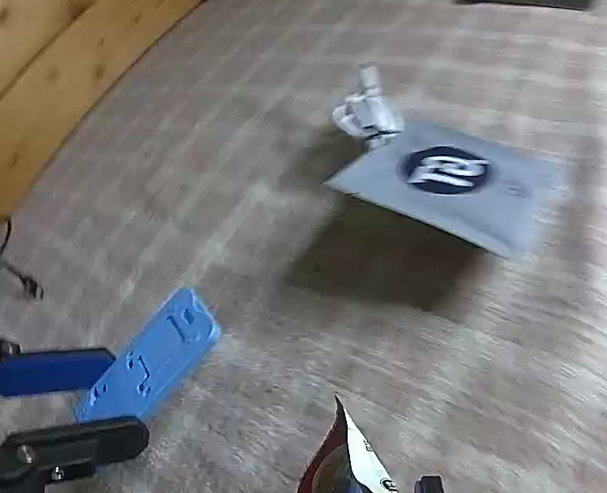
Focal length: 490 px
Query: In this image, is pixel (214,31) over 70 cm away from the camera?
Result: No.
Query: Between pixel (233,377) and pixel (139,141), how much farther out is the latter? Report lengths in centimeters. Digits only.
Result: 17.1
Query: Checking: how far is pixel (589,233) from my camera right now? Report lengths in centimeters. Digits only.
Result: 17.2
Query: Pixel (501,84) is how far from the camera? Report lengths in centimeters. Digits only.
Result: 24.3
Query: Identify the one closer to the camera: pixel (139,127) or pixel (337,248).
Result: pixel (337,248)
